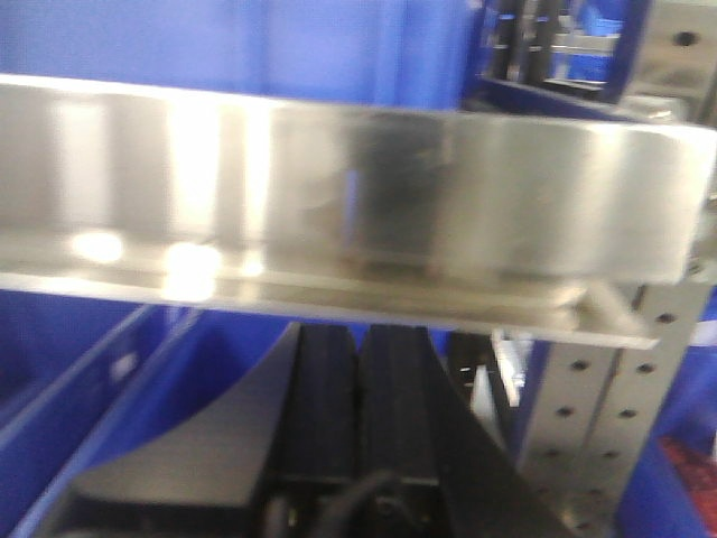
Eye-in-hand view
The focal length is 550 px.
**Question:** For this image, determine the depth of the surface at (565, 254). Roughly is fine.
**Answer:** About 25 centimetres.

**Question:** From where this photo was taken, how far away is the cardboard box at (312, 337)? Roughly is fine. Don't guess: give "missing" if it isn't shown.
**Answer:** missing

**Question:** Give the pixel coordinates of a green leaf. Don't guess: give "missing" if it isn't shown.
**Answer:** missing

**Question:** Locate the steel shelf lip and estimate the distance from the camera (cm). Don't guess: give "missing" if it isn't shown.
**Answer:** (337, 191), 24 centimetres

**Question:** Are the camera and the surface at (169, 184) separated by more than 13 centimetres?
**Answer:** Yes.

